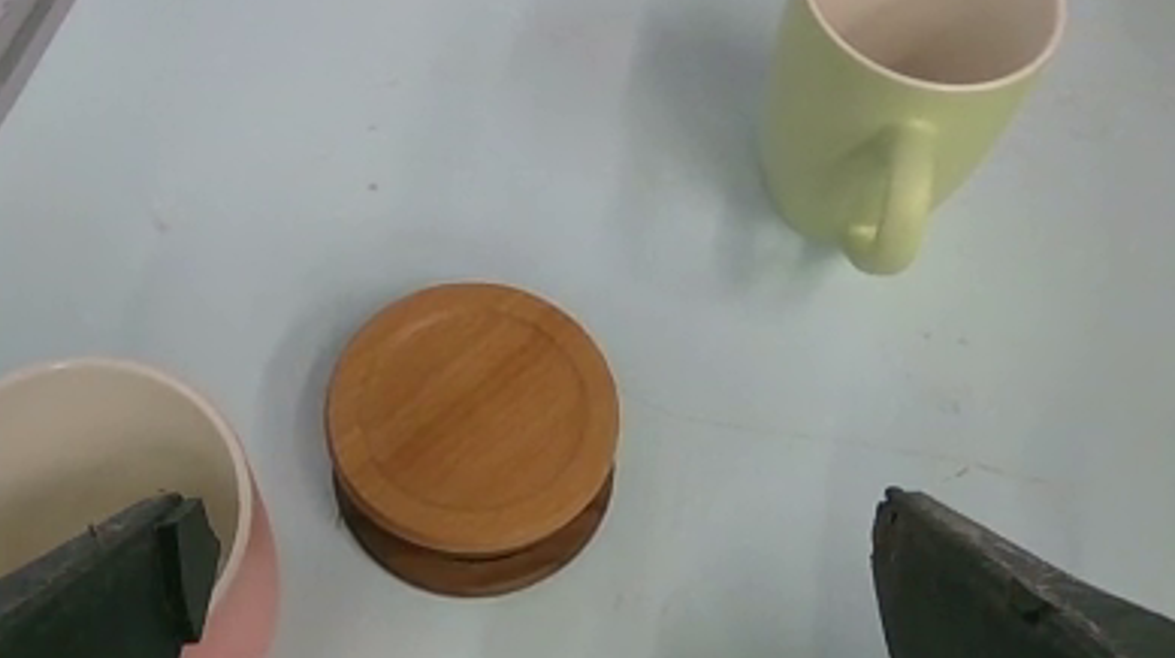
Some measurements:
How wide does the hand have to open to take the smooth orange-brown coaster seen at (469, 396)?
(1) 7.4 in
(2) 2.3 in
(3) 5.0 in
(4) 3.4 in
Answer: 4
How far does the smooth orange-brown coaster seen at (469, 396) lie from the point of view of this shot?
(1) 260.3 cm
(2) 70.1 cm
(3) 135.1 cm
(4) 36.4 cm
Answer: 4
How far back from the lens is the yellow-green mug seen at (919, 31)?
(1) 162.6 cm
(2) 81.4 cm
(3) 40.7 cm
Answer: 3
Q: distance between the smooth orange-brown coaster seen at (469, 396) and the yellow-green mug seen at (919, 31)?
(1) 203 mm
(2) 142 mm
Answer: 1
